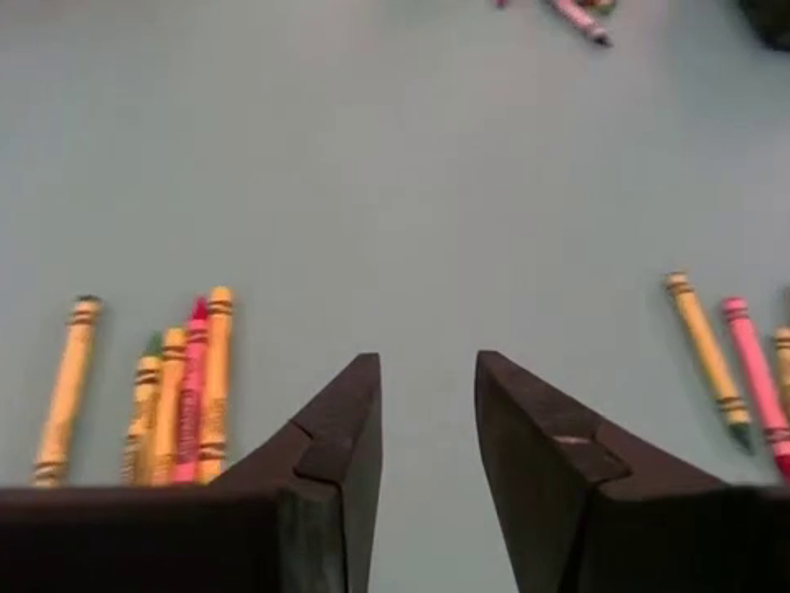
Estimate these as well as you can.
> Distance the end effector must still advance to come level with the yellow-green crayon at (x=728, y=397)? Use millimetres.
115 millimetres
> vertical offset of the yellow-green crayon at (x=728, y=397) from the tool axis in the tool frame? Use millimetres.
Down by 72 millimetres
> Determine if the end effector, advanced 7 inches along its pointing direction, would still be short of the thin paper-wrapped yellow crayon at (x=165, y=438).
No
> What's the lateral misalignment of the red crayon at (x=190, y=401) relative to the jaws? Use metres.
Left by 0.083 metres
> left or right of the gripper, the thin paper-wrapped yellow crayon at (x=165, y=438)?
Left
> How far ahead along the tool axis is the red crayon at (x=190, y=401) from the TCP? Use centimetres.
8.2 centimetres
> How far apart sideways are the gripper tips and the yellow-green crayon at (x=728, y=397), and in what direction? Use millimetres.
Right by 148 millimetres
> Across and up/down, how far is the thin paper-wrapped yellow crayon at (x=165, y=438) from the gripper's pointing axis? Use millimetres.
Left by 89 millimetres, down by 62 millimetres
